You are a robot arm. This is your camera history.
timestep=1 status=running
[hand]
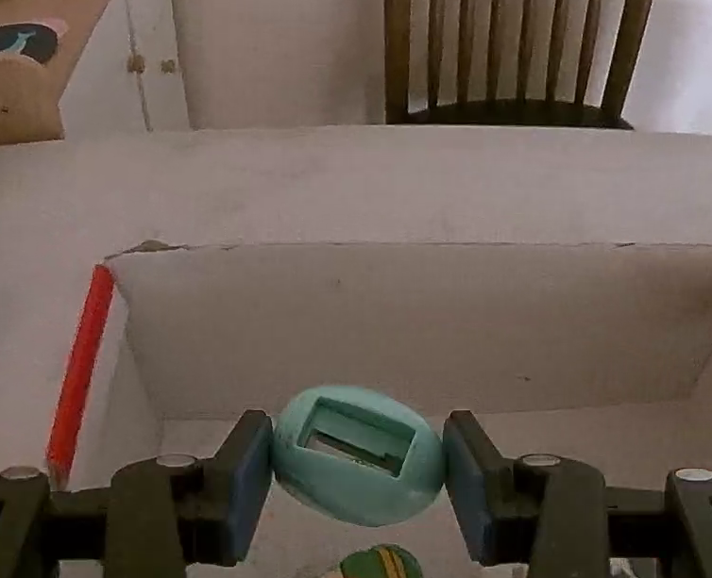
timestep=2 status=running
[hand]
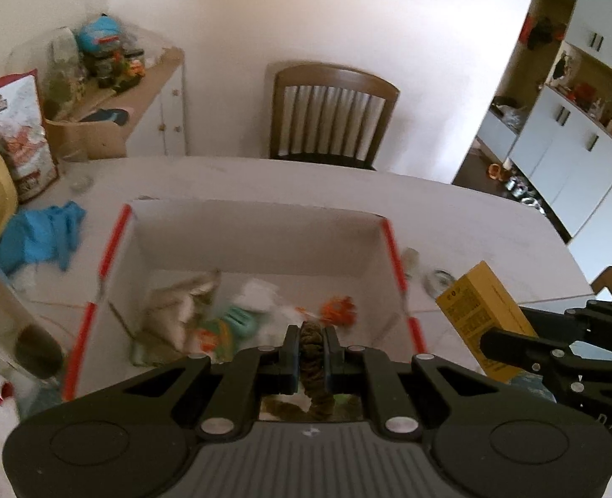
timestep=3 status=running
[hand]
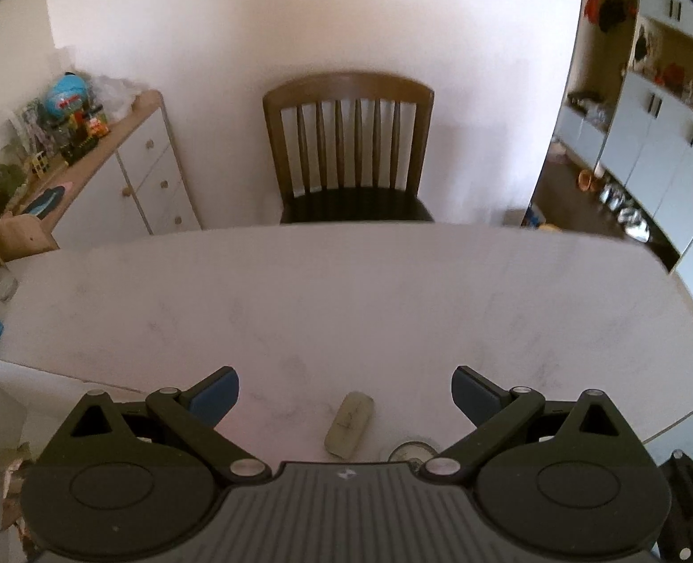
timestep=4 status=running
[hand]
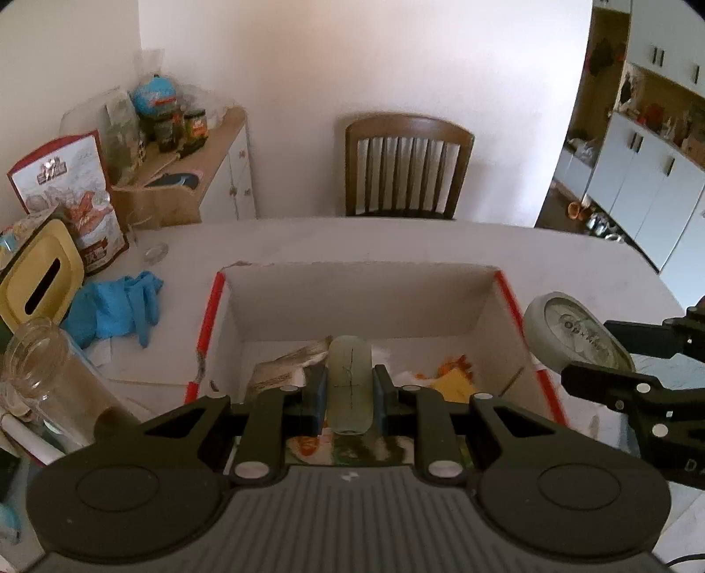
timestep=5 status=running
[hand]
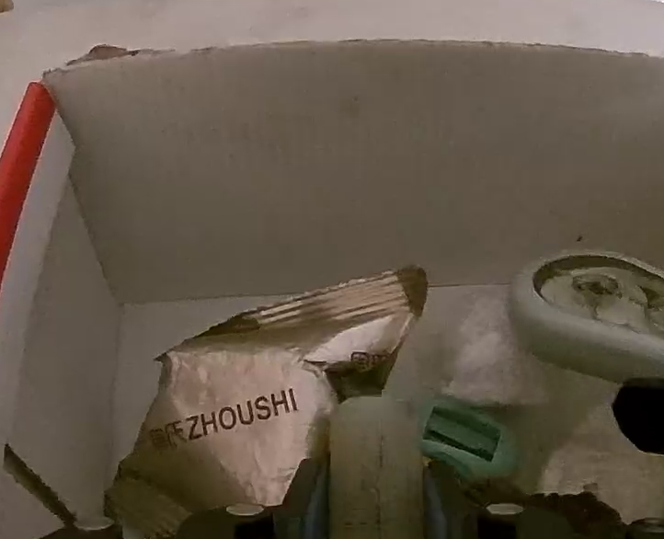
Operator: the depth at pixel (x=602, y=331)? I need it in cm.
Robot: 17.4
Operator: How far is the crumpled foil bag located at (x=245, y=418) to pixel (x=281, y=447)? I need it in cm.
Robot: 1.4
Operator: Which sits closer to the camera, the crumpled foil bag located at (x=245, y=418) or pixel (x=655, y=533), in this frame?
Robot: pixel (x=655, y=533)
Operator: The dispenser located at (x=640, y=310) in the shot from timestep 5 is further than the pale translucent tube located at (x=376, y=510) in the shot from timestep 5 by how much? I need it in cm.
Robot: 4.2
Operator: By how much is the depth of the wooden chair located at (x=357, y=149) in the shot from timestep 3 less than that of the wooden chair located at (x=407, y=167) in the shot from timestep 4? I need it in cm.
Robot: 18.8
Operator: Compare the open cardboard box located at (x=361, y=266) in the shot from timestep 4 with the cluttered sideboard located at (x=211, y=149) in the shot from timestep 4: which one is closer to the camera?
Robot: open cardboard box
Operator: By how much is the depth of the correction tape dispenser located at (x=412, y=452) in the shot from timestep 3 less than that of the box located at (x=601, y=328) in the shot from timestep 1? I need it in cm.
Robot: 9.6
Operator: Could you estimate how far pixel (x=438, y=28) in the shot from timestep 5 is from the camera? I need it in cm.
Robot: 39.1
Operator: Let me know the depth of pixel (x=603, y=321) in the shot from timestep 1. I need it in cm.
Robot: 29.7
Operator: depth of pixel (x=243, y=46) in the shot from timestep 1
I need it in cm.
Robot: 112.6
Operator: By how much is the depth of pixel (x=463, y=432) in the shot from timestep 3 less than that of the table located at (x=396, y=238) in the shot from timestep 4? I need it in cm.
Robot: 29.2
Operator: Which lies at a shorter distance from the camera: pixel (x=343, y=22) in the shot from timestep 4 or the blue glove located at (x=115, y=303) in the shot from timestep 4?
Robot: blue glove located at (x=115, y=303) in the shot from timestep 4
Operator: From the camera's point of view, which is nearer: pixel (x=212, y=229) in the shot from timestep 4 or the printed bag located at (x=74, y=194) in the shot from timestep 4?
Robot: printed bag located at (x=74, y=194) in the shot from timestep 4
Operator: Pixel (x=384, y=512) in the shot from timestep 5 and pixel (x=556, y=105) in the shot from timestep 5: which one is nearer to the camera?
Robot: pixel (x=384, y=512) in the shot from timestep 5
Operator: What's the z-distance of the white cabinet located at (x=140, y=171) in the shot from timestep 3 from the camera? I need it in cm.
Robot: 69.7
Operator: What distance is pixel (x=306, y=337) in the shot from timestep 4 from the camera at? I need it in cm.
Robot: 36.8
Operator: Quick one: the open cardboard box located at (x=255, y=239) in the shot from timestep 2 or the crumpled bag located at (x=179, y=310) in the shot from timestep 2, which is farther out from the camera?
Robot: open cardboard box
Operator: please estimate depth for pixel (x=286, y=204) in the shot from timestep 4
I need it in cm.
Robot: 122.0
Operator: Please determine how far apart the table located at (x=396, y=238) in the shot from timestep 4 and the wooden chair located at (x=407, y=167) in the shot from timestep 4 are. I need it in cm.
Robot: 69.9
